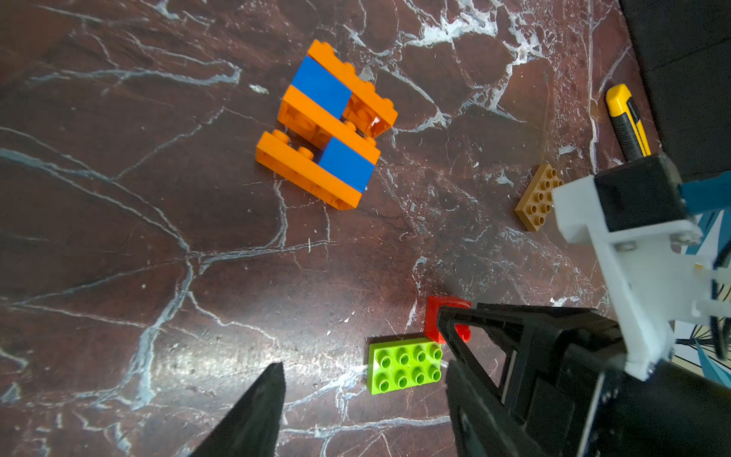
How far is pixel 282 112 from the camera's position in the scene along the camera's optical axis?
0.506 ft

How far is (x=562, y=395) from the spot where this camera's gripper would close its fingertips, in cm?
8.7

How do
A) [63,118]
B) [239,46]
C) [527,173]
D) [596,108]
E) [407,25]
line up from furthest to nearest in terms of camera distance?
[596,108]
[527,173]
[407,25]
[239,46]
[63,118]

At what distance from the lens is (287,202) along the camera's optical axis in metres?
0.171

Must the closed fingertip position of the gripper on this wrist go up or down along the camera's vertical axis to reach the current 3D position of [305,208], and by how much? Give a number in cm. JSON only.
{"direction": "up", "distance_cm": 6.3}

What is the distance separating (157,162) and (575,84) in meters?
0.422

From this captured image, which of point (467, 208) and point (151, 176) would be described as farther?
point (467, 208)

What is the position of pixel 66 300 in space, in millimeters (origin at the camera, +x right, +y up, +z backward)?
(-149, -34, -127)

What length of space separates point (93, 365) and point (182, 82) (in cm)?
15.0

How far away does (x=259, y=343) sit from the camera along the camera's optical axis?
0.165 meters

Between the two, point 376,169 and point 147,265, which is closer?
point 147,265

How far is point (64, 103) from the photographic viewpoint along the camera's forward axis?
12.6 cm

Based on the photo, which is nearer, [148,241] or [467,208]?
[148,241]

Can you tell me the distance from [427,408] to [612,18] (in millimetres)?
504

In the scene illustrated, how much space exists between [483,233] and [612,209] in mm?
126

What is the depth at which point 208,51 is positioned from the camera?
0.151 m

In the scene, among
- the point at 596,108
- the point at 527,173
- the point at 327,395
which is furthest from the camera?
the point at 596,108

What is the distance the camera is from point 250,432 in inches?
2.66

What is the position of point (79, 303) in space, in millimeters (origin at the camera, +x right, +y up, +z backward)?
(-145, -36, -129)

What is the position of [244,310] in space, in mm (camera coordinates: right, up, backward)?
(-75, -49, -161)

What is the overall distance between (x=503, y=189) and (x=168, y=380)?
300 millimetres

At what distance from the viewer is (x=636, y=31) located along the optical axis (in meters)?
0.345

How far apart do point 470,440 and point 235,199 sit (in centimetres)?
15.8

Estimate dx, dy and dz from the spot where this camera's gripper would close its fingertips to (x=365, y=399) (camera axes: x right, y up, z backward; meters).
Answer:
(0.001, -0.074, -0.102)

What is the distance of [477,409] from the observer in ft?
0.229

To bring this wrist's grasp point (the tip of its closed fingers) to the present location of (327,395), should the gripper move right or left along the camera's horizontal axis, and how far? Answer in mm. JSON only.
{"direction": "left", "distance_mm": 27}

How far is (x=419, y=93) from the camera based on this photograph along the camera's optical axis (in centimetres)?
21.3
